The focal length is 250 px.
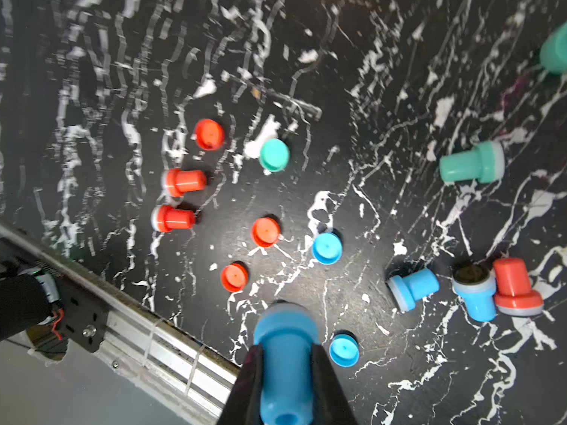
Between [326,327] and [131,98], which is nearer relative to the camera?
[326,327]

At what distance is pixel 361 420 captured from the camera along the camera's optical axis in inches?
9.42

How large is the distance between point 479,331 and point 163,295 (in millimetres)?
308

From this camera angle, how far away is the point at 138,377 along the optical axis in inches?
12.44

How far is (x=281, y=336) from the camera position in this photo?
0.09 meters

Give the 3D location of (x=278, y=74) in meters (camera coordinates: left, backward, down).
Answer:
(0.004, -0.217, -0.110)

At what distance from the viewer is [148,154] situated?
268 millimetres

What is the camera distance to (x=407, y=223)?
203 millimetres

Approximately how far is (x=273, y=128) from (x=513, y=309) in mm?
220

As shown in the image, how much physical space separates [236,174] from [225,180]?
13 millimetres

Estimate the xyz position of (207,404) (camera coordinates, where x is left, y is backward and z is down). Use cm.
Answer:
(8.8, -29.4, 20.9)

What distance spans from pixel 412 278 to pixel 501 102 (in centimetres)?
13.3

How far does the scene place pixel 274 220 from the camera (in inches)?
9.28

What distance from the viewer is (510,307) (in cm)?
16.9

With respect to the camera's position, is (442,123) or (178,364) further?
(178,364)

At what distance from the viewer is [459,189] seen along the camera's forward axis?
0.618ft

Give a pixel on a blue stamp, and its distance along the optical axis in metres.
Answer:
[284,395], 0.073 metres

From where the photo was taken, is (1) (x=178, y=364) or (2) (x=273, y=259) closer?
(2) (x=273, y=259)
